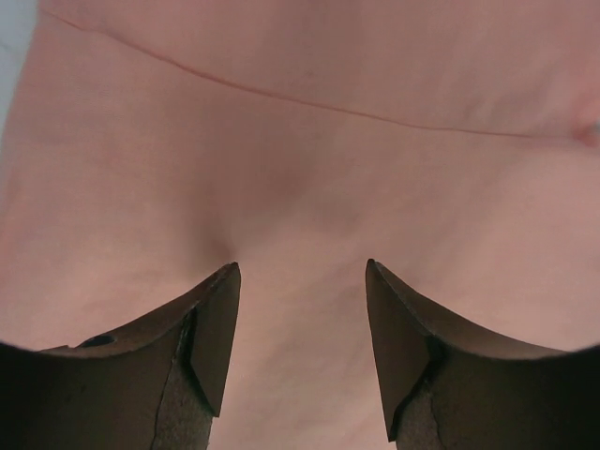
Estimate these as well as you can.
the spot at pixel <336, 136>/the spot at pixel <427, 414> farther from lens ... The spot at pixel <336, 136>.
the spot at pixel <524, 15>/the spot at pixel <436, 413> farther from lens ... The spot at pixel <524, 15>.
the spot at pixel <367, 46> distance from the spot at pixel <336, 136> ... 1.4 in.
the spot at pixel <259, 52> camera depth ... 5.1 in.
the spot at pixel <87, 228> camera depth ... 5.9 in.
